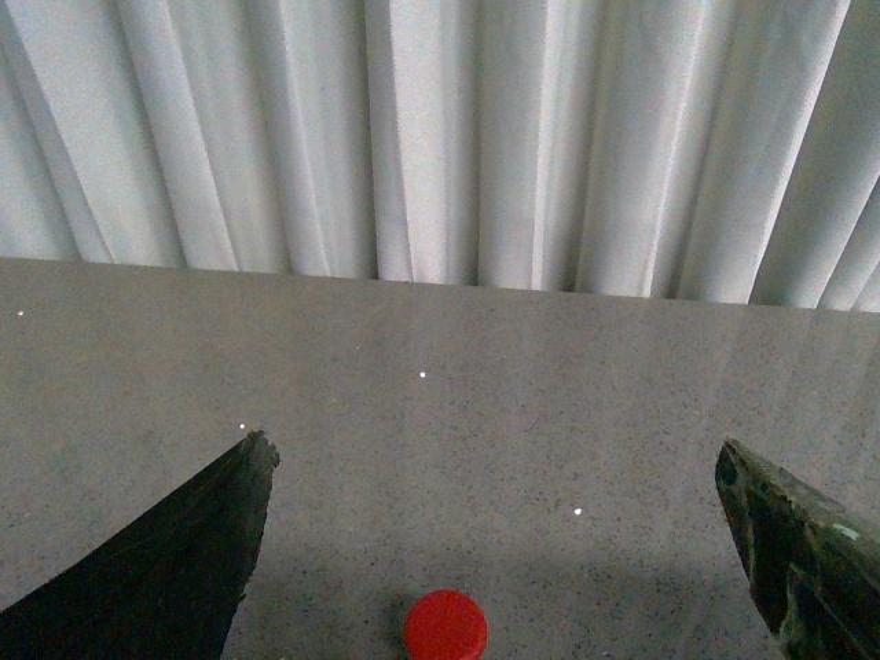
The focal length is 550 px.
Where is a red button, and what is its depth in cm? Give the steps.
Position in the image: (444, 627)
Endpoints: (404, 624), (487, 624)
Apparent size = 487 − 404 = 83 px
Real size ≈ 3.7 cm
Distance from the camera = focal length × real size ÷ apparent size = 550 × 3.7 ÷ 83 = 24.5 cm
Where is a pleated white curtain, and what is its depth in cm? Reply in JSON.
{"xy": [455, 138], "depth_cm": 63.0}
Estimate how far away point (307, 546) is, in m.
0.367
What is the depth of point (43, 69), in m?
0.610
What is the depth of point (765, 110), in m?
0.538
